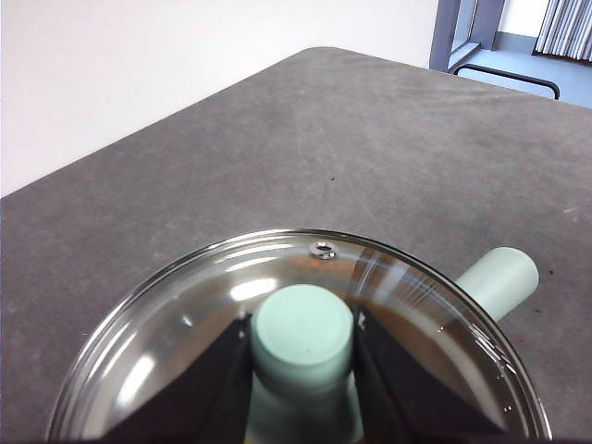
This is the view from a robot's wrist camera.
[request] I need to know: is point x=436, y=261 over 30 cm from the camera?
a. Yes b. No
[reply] a
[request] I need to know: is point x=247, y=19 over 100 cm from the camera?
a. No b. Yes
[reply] a
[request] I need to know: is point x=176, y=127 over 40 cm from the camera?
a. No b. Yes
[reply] b
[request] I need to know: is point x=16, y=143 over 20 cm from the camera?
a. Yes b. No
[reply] a
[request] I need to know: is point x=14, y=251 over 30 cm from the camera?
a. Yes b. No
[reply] a
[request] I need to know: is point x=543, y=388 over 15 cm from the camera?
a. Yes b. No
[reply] a
